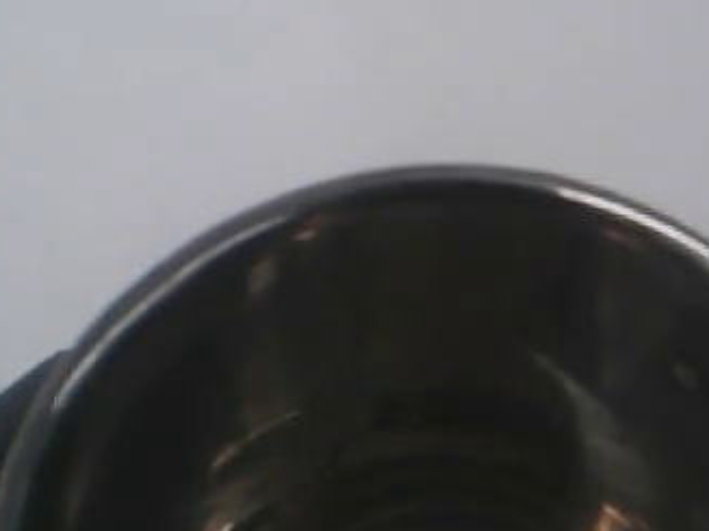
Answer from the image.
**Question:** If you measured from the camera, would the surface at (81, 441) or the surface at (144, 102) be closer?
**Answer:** the surface at (81, 441)

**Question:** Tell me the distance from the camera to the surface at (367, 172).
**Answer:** 19.5 cm

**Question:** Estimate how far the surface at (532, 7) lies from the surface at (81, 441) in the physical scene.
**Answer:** 14.4 cm

